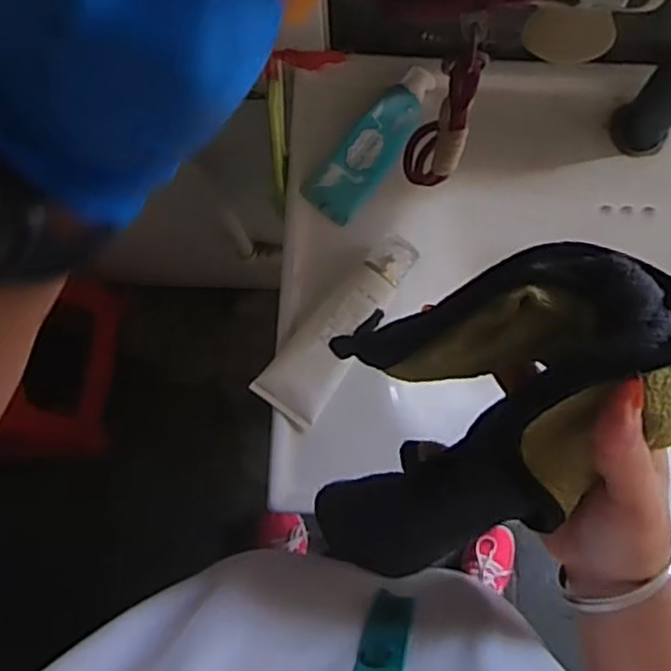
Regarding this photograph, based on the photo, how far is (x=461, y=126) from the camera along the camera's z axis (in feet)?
1.153

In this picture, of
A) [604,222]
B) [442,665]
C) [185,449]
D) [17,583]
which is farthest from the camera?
[185,449]

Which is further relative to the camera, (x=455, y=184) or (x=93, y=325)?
(x=93, y=325)

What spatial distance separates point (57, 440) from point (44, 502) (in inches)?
4.45

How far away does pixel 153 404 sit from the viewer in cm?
137.6

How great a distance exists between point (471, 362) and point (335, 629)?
0.473 feet

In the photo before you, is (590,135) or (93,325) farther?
(93,325)

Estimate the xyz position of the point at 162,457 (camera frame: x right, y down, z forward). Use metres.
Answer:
(-0.338, 0.238, 1.381)

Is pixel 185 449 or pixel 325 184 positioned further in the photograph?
pixel 185 449

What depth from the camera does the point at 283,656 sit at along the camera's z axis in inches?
12.24

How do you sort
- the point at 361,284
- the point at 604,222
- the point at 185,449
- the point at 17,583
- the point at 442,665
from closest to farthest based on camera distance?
the point at 442,665 < the point at 361,284 < the point at 604,222 < the point at 17,583 < the point at 185,449

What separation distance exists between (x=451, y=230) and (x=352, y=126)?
0.408 feet

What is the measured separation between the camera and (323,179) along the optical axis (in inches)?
23.74

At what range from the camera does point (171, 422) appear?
139.3 centimetres

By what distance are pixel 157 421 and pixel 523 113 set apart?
0.993 meters

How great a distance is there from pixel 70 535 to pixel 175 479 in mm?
215

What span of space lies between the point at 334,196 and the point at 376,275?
0.088 meters

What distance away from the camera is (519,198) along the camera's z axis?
62.4 cm

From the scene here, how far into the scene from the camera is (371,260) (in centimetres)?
57.3

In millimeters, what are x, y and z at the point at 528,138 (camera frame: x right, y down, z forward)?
(167, -170, 611)

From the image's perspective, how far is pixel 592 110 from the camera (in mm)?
611

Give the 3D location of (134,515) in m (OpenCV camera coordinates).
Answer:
(-0.383, 0.344, 1.346)

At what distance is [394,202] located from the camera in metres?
0.610
